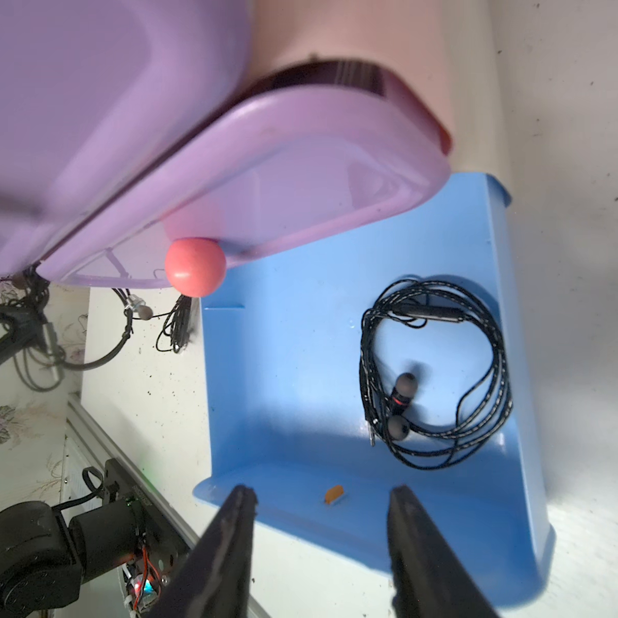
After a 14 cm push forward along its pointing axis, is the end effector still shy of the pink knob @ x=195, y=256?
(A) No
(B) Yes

A

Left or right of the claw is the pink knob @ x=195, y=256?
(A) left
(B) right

A

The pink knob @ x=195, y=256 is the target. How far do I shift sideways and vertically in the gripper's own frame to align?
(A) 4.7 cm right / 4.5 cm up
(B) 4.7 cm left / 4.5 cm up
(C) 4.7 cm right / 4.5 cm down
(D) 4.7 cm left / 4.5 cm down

B

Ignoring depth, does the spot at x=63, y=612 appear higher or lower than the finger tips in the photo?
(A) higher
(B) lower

B

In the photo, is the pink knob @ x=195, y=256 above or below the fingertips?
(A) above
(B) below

A

